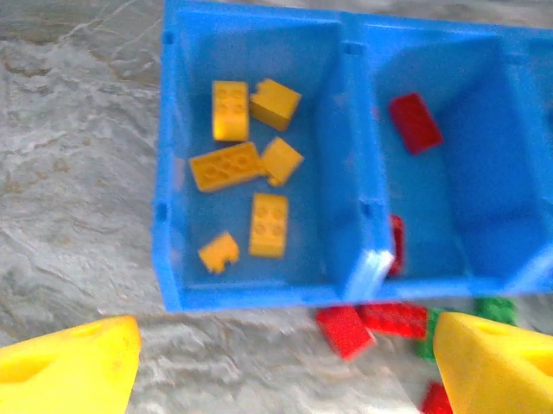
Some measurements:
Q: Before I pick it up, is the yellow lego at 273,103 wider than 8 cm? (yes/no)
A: no
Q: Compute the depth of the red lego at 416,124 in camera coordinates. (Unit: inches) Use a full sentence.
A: From the lens, the red lego at 416,124 is about 14.6 in away.
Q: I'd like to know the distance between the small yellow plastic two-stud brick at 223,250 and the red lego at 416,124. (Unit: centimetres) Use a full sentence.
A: The segment joining the small yellow plastic two-stud brick at 223,250 and the red lego at 416,124 has a length of 24.7 cm.
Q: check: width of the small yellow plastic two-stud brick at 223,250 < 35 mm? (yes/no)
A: yes
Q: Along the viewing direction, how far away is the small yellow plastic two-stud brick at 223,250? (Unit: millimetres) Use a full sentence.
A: The small yellow plastic two-stud brick at 223,250 has a depth from the camera of 299 mm.
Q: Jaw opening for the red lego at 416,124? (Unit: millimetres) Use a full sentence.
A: The estimated width of the red lego at 416,124 is 38 mm.
